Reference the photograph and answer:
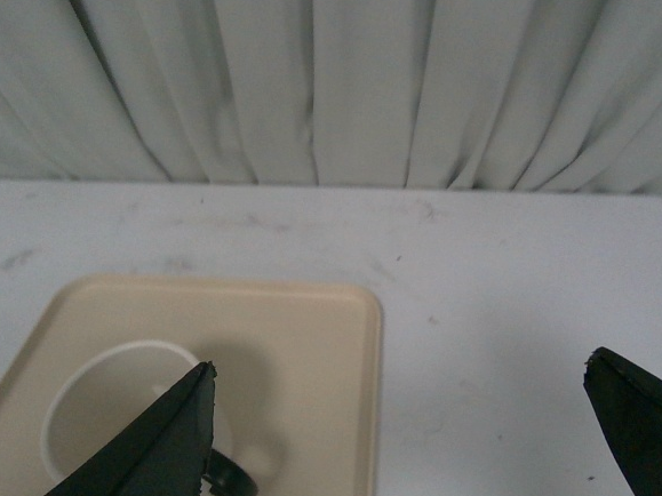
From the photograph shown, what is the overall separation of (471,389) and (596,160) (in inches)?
10.52

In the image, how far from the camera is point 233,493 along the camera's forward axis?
0.852 feet

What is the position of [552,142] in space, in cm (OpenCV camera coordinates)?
(21.6, -10.3, 43.8)

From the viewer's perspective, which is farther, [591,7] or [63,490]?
[591,7]

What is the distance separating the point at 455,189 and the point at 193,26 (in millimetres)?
313

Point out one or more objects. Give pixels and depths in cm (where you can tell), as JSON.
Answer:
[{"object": "mug", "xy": [98, 412]}, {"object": "handle", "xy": [232, 485], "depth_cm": 25.8}, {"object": "plate", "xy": [310, 350], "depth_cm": 39.1}]

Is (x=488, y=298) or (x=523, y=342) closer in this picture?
(x=523, y=342)

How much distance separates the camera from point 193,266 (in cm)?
47.1

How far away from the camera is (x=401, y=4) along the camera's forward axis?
1.148ft

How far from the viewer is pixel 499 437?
13.10 inches

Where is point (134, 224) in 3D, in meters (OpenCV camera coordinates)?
(-0.223, -0.026, 0.523)

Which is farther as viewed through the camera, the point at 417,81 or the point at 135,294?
the point at 135,294

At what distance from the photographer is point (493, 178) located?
502 millimetres

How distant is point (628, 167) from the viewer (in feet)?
1.511

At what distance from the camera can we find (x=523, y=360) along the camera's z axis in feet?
1.230

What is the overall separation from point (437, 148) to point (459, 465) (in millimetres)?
295

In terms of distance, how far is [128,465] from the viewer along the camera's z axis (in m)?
0.073

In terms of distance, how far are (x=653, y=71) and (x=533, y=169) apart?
0.452 feet
